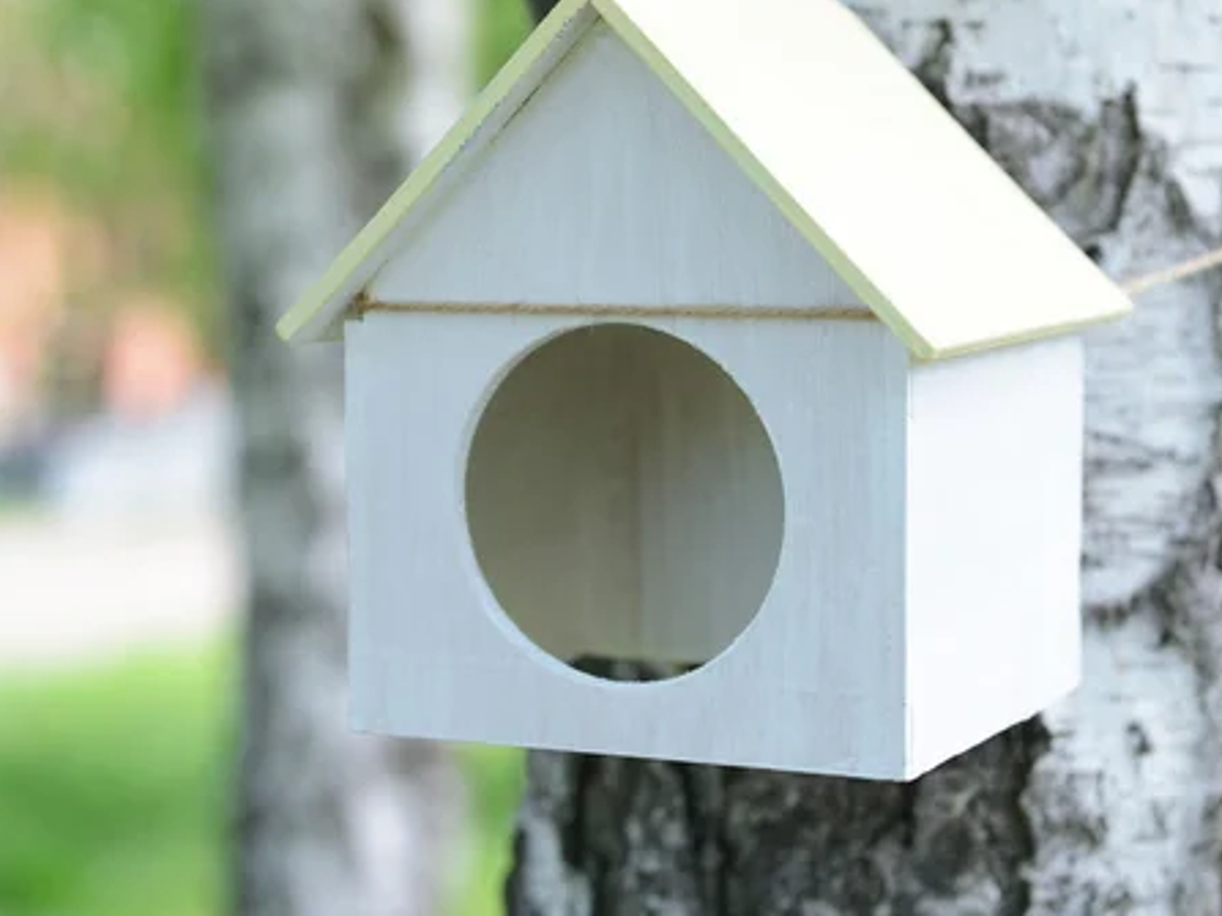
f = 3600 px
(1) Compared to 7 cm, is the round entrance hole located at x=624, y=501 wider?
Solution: Yes.
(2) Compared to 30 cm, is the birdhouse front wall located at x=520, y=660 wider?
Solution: No.
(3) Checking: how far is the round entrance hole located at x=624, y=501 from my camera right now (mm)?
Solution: 1020 mm.
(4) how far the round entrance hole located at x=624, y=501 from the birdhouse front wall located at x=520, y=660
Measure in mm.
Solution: 160 mm.
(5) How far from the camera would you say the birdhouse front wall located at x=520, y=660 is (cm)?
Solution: 86.6 cm.
